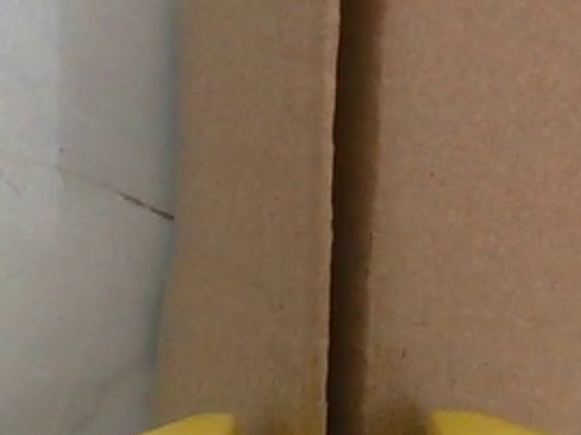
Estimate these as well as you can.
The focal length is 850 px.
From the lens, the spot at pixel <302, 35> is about 0.082 metres away.
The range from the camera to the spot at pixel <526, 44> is 0.094 metres.
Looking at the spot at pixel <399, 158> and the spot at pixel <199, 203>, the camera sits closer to the spot at pixel <399, 158>.
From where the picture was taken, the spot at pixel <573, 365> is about 0.103 metres away.
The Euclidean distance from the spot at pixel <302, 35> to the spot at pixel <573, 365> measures 0.053 metres.
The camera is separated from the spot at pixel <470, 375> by 0.095 metres.
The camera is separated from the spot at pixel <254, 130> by 0.092 metres.
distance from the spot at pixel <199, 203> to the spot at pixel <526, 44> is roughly 0.045 metres
